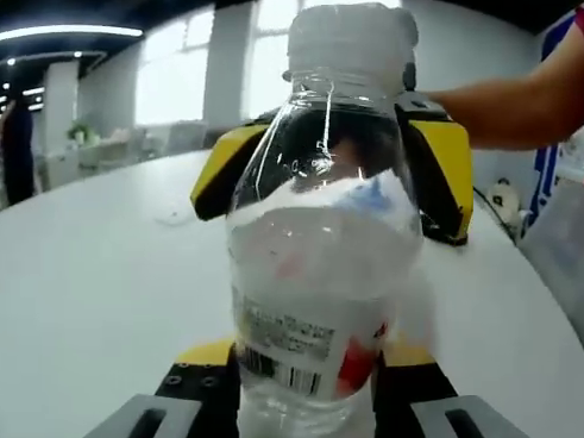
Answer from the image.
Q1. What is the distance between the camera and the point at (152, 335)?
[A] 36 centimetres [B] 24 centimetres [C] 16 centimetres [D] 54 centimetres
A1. [C] 16 centimetres

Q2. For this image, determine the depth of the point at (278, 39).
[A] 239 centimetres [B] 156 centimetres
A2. [A] 239 centimetres

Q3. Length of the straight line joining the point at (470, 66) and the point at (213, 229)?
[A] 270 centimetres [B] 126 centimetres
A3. [A] 270 centimetres

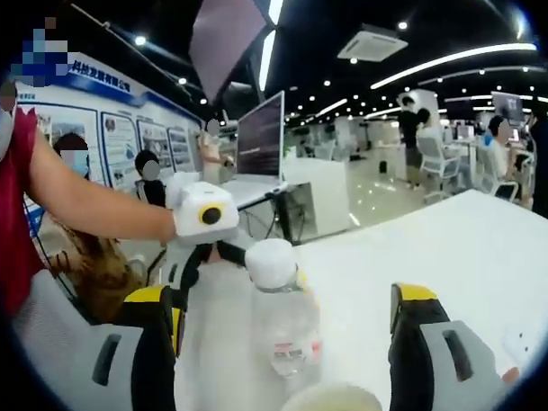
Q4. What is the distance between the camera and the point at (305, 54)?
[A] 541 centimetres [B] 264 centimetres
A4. [B] 264 centimetres

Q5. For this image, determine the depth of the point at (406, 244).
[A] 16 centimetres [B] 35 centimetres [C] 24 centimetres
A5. [B] 35 centimetres

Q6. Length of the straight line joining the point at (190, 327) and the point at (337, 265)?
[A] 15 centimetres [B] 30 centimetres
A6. [B] 30 centimetres

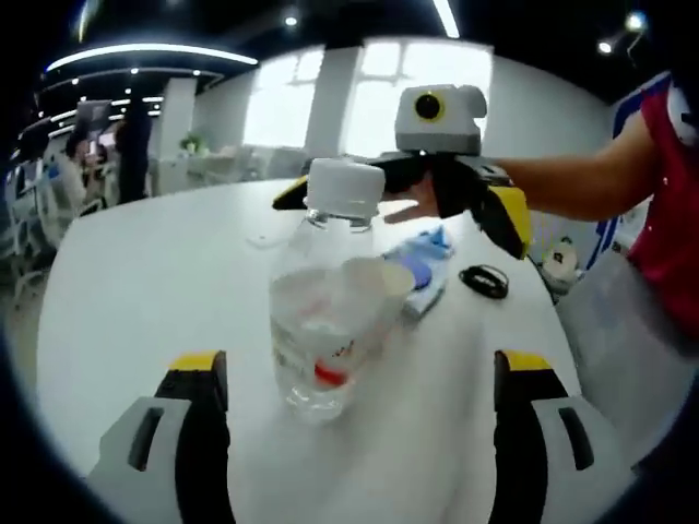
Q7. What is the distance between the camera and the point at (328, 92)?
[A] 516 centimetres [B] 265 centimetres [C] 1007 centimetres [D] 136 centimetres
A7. [B] 265 centimetres

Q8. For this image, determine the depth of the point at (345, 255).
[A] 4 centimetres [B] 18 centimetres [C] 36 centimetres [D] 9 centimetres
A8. [D] 9 centimetres

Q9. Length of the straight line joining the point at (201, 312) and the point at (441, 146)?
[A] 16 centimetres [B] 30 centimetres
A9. [B] 30 centimetres

